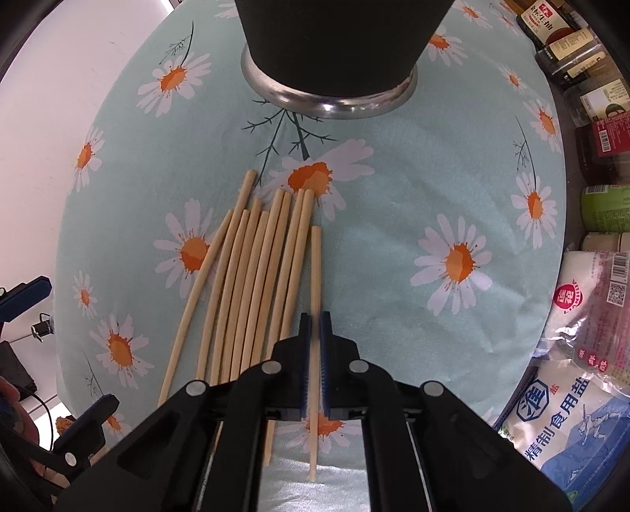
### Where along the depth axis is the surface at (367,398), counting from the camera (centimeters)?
6.4 centimeters.

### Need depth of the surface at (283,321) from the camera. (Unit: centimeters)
12.5 centimeters.

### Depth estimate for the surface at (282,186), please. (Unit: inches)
4.8 inches.

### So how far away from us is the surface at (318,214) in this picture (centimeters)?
12.5 centimeters.

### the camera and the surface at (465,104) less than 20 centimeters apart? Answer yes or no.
Yes.

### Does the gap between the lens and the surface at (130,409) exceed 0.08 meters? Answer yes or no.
Yes.

